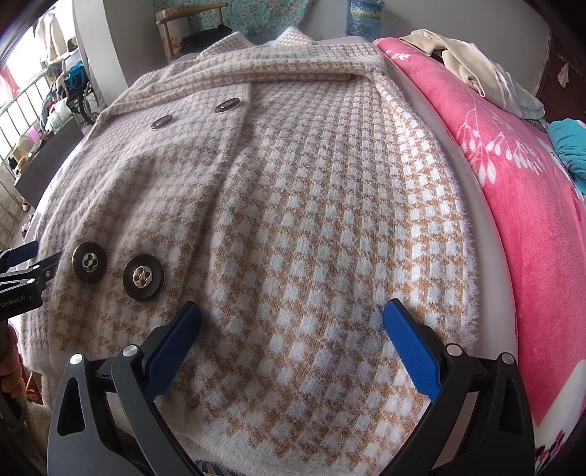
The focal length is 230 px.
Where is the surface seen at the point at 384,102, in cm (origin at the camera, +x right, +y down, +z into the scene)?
(10.1, -15.0, 19.3)

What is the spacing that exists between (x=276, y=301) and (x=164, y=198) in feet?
0.302

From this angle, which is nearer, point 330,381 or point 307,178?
point 330,381

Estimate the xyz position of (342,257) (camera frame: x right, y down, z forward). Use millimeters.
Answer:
(27, 8, 115)

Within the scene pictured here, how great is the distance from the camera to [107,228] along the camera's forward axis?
0.113 metres

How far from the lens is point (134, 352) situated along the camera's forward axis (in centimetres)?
6.2

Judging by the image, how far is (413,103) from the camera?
195 mm

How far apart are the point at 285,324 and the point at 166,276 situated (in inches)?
2.61

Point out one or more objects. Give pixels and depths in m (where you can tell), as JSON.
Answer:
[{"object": "collar", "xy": [263, 62], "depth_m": 0.205}, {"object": "pink blanket", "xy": [513, 205]}]

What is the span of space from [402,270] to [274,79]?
0.260 m

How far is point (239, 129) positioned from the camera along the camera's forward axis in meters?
0.165

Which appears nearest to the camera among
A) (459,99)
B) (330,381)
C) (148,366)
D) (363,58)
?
(148,366)

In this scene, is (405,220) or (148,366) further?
(405,220)

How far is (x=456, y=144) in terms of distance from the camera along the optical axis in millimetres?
162

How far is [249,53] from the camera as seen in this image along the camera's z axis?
0.758ft

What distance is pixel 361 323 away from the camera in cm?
10.0

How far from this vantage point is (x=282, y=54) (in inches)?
9.20

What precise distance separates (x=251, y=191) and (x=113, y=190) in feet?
0.338
